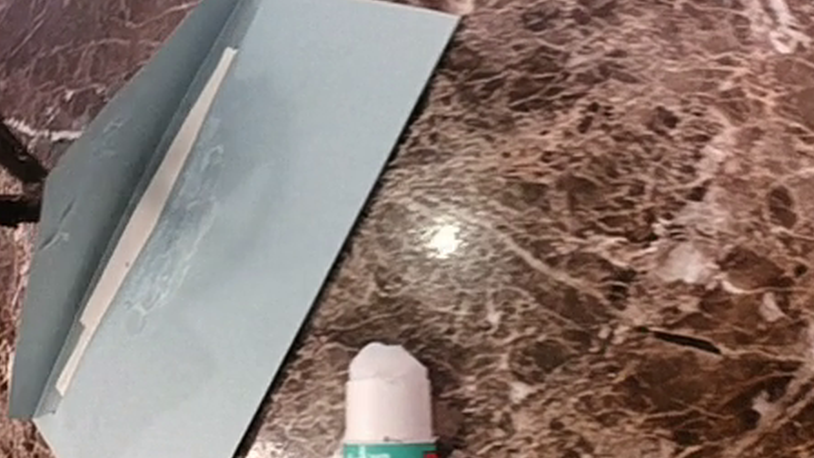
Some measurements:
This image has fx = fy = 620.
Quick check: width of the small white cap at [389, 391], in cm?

2.1

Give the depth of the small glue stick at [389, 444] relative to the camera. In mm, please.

140

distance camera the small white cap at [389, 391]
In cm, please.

14.8

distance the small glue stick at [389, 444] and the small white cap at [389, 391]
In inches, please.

0.5

